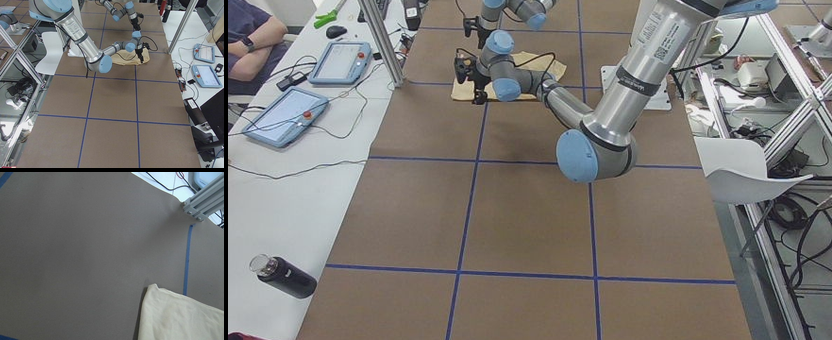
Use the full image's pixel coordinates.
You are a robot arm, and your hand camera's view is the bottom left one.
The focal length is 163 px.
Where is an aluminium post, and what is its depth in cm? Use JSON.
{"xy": [203, 203], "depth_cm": 38.9}
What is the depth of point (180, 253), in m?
0.376
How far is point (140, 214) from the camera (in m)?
0.366
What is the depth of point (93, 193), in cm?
33.5
